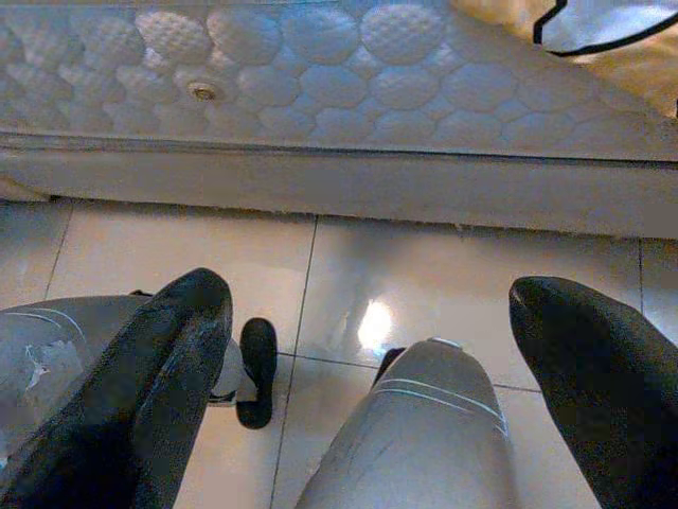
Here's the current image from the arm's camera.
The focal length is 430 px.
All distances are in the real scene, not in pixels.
(1) Distance of point (x=179, y=300) relative to point (x=400, y=137)?
Solution: About 0.447 m.
(2) Measure the straight-line distance from point (x=627, y=116) to point (x=518, y=267).
Solution: ~0.322 m
(3) I want to know how far point (x=400, y=137) is from the camera.
Solution: 0.492 m or so.
(4) Is it the case that point (x=139, y=332) lies farther from the camera than point (x=627, y=116)? (yes/no)
Solution: no
